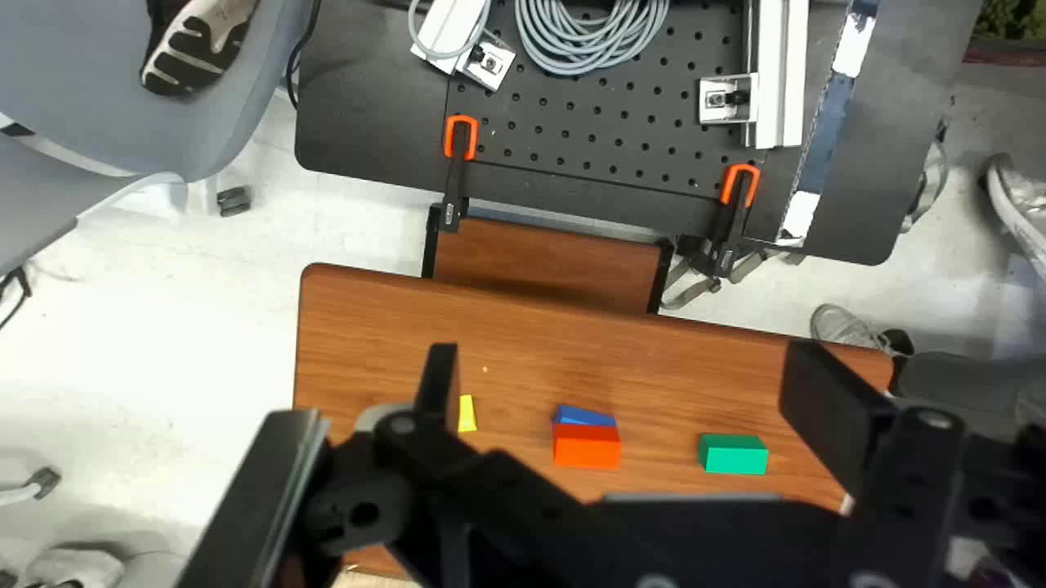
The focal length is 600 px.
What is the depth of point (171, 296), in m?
1.403
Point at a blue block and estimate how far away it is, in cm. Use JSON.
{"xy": [572, 415], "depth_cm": 61.4}
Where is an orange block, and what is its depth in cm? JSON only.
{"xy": [586, 446], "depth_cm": 58.5}
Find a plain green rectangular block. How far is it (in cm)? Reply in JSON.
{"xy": [731, 454], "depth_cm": 60.2}
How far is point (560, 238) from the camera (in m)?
1.231
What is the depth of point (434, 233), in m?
1.306
